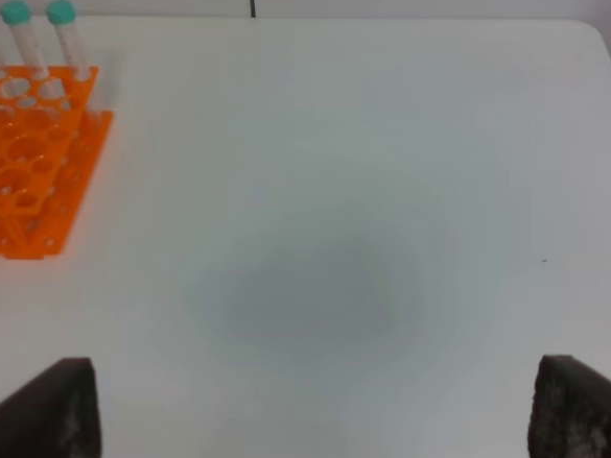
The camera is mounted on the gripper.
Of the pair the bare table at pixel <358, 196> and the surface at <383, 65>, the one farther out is the surface at <383, 65>.
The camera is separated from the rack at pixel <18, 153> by 0.488 m.
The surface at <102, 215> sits 0.503 m from the camera.
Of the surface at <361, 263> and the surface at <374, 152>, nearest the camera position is the surface at <361, 263>.
